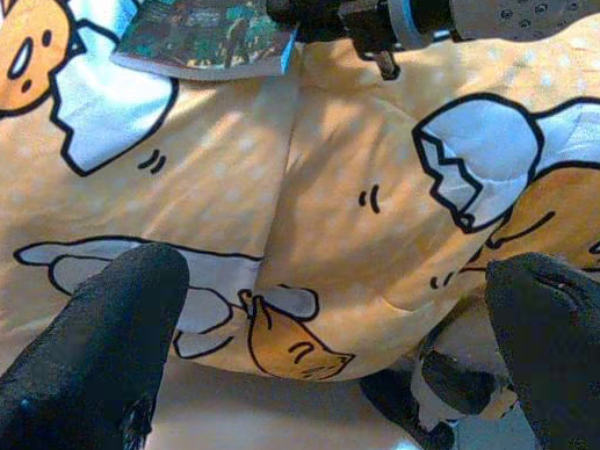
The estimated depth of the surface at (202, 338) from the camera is 569 mm.
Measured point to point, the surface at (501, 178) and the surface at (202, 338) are 376 mm apart.
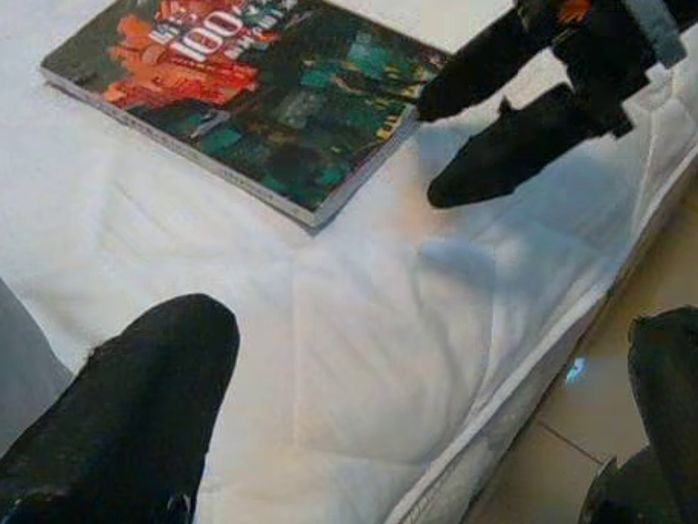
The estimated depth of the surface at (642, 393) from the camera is 96 mm.
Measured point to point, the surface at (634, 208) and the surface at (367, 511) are 274 mm apart.
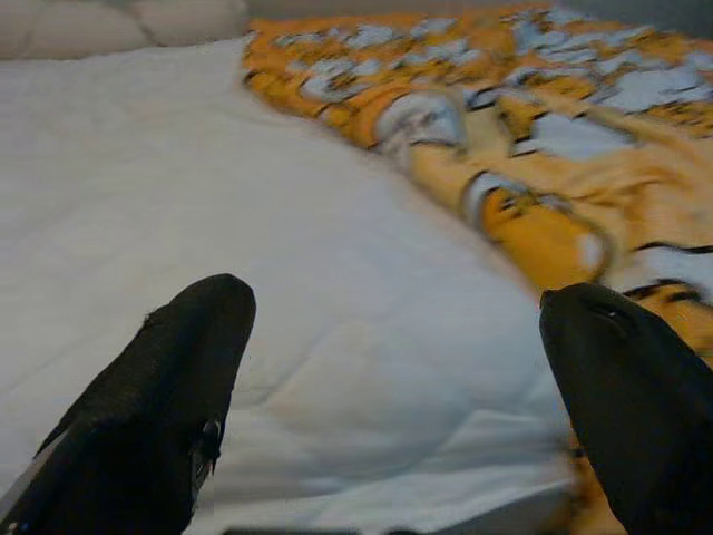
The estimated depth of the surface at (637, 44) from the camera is 907 mm.
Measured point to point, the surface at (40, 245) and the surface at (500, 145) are 508 mm apart.
